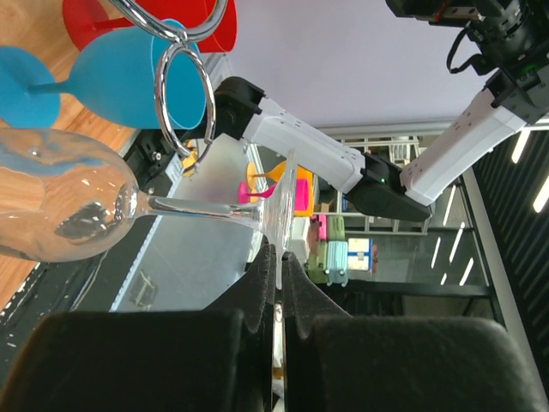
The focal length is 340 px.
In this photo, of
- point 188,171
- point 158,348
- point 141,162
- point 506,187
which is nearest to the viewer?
point 158,348

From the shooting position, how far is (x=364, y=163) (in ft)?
1.755

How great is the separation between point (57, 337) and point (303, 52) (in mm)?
801

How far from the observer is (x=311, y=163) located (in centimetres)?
52.9

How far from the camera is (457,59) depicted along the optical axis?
70.1 cm

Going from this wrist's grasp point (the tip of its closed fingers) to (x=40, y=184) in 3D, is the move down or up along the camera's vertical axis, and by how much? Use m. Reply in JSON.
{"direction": "up", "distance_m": 0.029}

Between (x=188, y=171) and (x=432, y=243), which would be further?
(x=432, y=243)

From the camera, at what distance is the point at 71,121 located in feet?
1.180

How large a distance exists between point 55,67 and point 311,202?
0.660 m

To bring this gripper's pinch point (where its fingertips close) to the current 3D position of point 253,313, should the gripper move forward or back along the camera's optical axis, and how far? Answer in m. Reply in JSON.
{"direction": "back", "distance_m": 0.075}

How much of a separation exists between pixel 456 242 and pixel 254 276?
14.412 ft

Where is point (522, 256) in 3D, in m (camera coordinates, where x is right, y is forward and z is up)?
(2.423, 3.301, -0.471)

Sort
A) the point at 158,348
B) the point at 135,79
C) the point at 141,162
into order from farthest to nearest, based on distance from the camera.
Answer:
the point at 141,162 → the point at 135,79 → the point at 158,348

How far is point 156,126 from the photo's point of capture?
272 millimetres

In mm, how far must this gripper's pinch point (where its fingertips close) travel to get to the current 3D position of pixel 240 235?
719

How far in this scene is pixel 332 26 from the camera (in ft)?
2.269

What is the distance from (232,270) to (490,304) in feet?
12.037

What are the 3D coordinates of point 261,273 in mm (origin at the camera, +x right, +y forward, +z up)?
(-6, 105, -20)

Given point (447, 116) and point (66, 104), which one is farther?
point (447, 116)

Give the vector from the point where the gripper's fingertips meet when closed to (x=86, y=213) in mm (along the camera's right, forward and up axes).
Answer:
(-88, 4, 16)

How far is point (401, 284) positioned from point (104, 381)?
3.805 metres

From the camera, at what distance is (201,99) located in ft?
1.012

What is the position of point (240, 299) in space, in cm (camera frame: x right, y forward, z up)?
(-1.0, 8.5, -2.3)

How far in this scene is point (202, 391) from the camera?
30 mm

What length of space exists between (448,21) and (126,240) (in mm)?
459

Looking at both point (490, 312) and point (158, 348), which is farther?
point (490, 312)

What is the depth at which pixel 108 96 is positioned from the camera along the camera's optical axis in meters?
0.250
